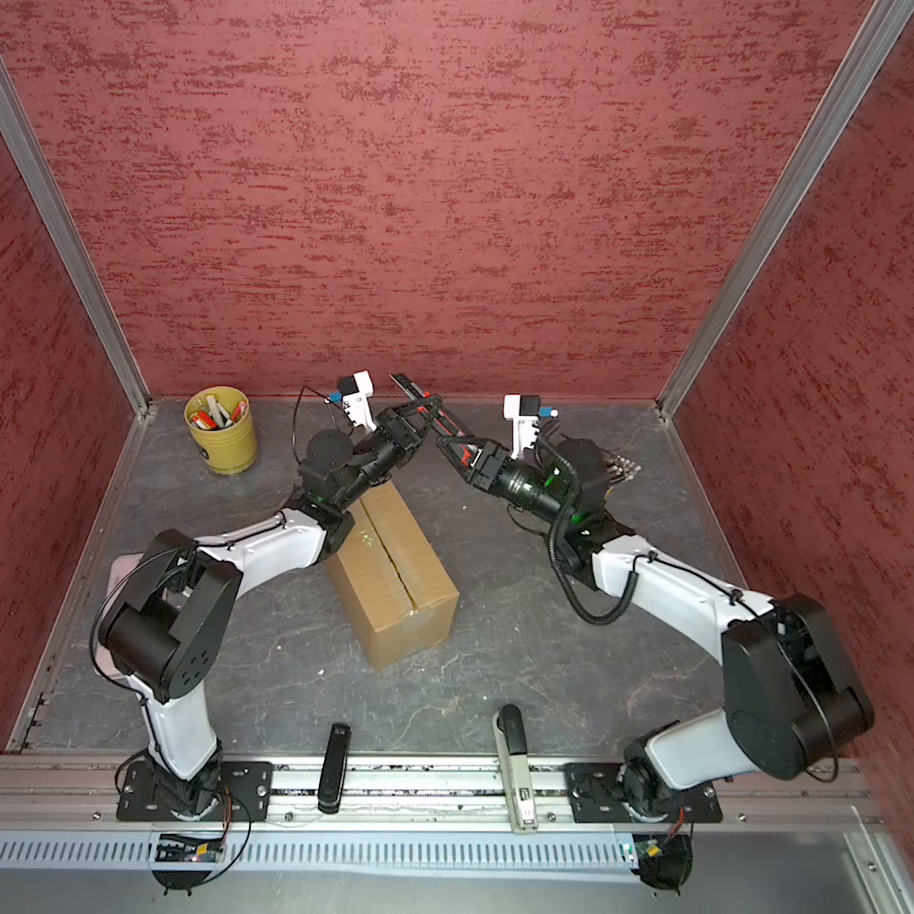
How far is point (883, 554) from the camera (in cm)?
74.2
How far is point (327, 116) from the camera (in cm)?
80.9
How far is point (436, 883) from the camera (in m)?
0.698
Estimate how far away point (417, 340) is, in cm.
113.6
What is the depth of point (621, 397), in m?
1.268
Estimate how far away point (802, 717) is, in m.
0.440
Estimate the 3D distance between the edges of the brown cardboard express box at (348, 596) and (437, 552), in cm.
14.5
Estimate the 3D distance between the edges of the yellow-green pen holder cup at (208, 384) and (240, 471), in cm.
17.4
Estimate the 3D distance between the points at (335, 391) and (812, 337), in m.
0.755
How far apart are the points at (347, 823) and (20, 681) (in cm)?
55.4
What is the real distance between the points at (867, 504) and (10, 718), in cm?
129.0
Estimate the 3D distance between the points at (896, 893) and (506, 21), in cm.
122.3
